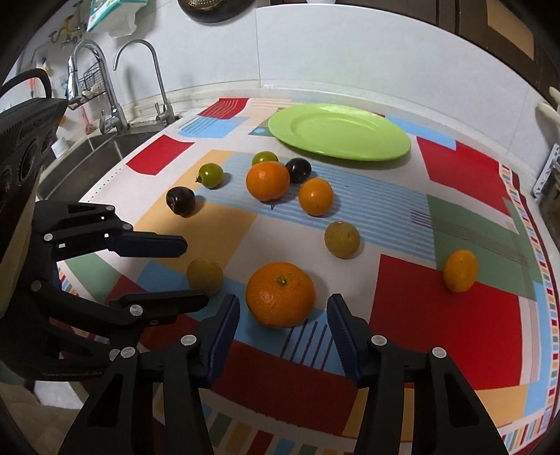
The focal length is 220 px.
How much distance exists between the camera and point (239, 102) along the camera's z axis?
1.311 ft

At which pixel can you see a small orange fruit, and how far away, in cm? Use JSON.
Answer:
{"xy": [460, 270], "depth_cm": 12.1}

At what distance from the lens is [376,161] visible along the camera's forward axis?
249mm

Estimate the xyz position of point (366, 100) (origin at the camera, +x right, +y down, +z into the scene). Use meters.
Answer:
(0.161, -0.269, 0.329)

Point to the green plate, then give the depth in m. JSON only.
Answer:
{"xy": [382, 149], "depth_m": 0.250}

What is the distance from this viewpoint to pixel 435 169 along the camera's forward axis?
246 mm

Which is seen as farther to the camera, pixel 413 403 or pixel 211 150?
pixel 211 150

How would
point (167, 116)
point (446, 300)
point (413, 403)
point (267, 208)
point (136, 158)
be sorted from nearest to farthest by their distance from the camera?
point (413, 403), point (446, 300), point (267, 208), point (136, 158), point (167, 116)

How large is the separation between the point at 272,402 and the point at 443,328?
0.131 m

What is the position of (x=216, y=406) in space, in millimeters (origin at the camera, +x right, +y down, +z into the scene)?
(-40, 100, 97)

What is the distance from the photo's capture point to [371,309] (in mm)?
135

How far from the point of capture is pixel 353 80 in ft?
1.044

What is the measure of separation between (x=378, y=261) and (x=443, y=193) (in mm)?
160

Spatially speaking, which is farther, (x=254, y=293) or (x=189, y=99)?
(x=189, y=99)

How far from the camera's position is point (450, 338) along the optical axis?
112mm

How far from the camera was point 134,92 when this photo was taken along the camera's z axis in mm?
471

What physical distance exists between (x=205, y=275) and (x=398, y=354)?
11.7 cm

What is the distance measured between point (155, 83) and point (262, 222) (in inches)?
25.10

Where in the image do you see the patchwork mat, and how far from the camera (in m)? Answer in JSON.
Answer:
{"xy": [438, 315], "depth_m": 0.125}

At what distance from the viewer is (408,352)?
0.220 feet
